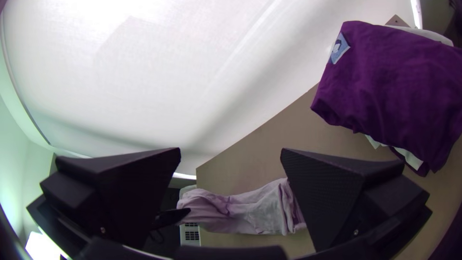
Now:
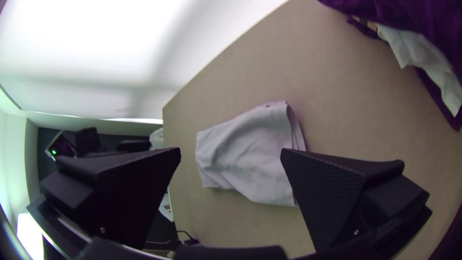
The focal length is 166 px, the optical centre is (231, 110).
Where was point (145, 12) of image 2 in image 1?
[194, 100]
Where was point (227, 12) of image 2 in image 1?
[260, 100]
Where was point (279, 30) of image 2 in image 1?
[301, 121]
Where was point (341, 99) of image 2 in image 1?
hidden
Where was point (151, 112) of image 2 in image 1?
[186, 170]
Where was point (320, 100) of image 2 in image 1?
hidden
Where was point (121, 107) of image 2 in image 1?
hidden
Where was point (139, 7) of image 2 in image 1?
[190, 96]
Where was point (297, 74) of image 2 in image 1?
hidden
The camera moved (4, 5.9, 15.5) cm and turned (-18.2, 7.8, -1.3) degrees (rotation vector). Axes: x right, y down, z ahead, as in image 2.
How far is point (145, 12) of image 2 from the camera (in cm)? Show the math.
Match in image 1: (194, 100)
Lens distortion: too large to triangulate
Estimated depth ≈ 35.7 cm
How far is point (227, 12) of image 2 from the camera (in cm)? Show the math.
Match in image 1: (260, 100)
Lens distortion: too large to triangulate
Estimated depth ≈ 42.2 cm
